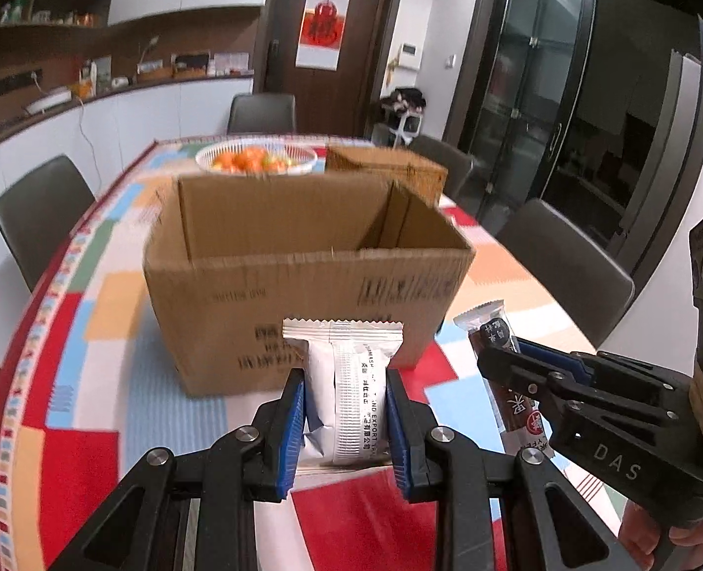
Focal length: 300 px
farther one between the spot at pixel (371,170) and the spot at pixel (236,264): The spot at pixel (371,170).
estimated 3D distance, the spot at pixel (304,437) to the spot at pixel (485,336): 11 centimetres.
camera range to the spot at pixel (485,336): 16 centimetres.
